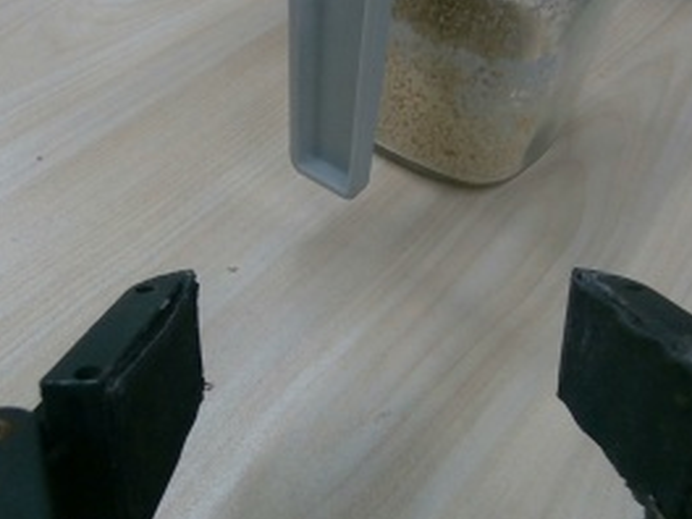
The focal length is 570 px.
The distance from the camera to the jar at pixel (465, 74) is 6 inches.
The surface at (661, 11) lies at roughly 10 inches from the camera.
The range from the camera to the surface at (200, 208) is 7 inches.
